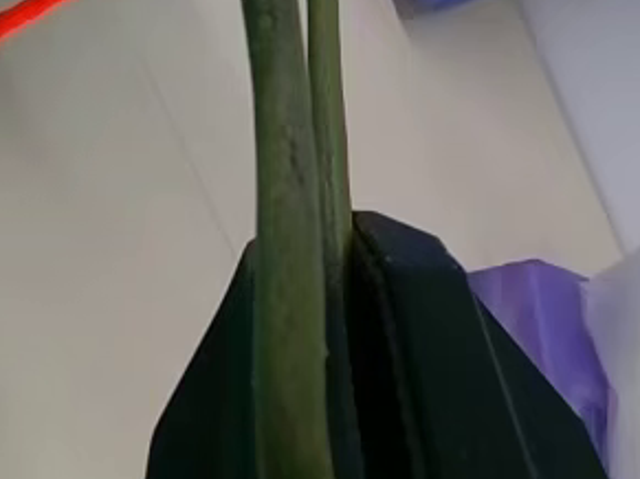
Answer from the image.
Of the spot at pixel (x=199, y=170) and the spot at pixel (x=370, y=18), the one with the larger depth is the spot at pixel (x=370, y=18).
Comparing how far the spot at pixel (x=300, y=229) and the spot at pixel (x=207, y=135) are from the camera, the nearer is the spot at pixel (x=300, y=229).
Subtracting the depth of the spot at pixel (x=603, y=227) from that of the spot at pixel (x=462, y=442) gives -64 centimeters.
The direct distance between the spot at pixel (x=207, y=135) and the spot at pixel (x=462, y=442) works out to 31 centimeters.
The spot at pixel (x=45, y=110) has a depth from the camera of 29 centimeters.
